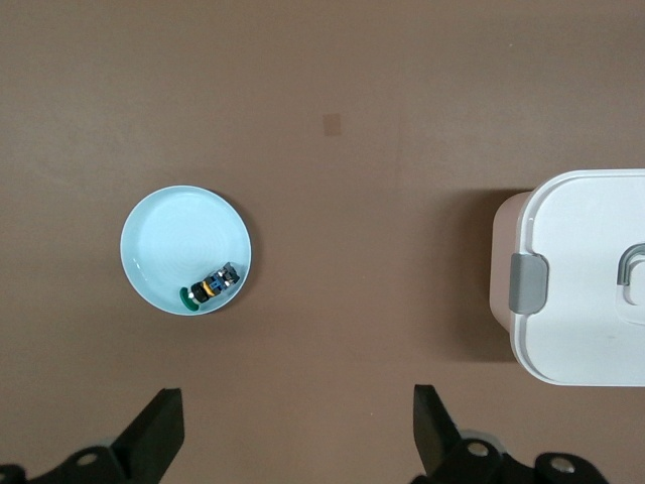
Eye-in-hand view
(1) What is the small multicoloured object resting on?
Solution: On the light blue plate
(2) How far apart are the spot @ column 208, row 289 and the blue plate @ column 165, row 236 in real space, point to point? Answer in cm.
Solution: Approximately 10.5 centimetres.
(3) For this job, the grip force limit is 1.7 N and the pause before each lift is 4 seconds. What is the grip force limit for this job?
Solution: The grip force limit is 1.7 N.
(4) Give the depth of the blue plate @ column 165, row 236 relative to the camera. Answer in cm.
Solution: Approximately 56.3 centimetres.
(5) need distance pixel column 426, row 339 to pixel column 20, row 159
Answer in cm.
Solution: Estimated: 64.5 centimetres.
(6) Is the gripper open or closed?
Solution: The gripper is open, with its two black fingers spread apart.
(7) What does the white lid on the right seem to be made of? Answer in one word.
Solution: Plastic
